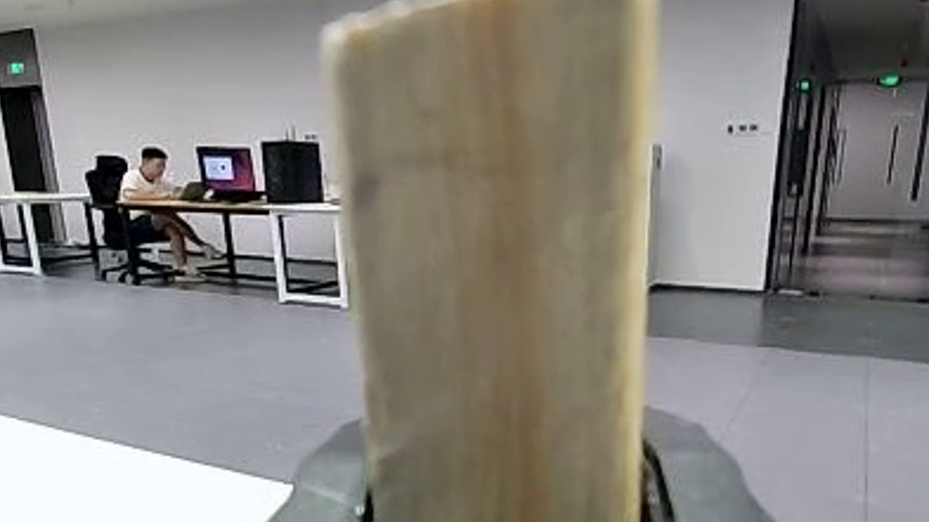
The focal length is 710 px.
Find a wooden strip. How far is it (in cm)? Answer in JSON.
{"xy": [495, 98], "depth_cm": 5.4}
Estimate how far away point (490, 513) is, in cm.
6.3
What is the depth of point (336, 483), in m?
0.070
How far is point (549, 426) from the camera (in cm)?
6.0
